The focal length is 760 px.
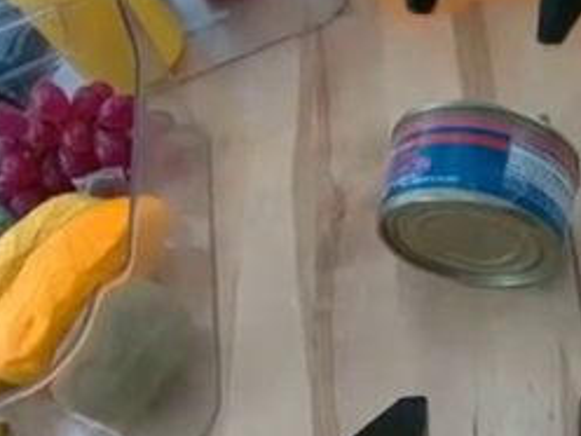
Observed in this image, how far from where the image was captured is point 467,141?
0.292 metres

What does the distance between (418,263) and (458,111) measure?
2.88 inches

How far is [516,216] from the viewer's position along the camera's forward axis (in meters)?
0.282

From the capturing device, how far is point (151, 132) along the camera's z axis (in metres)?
0.480

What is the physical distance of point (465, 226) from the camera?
0.298m

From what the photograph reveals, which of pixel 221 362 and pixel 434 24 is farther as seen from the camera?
pixel 434 24

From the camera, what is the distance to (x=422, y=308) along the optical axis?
0.353 metres

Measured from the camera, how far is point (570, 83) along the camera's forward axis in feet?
1.295

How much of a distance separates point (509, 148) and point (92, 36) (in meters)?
0.303

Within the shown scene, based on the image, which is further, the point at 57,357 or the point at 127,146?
the point at 127,146

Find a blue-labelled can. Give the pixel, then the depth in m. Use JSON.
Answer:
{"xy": [479, 195], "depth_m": 0.282}

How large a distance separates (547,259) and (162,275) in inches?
8.64

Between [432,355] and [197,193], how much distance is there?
7.52 inches

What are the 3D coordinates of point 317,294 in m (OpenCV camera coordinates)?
(0.015, 0.039, 0.386)

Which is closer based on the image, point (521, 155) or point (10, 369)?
point (521, 155)

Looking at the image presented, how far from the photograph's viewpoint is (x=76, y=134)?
0.463 m

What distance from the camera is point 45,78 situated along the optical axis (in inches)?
20.55

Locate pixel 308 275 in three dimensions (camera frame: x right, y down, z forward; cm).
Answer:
(1.1, 3.0, 39.6)
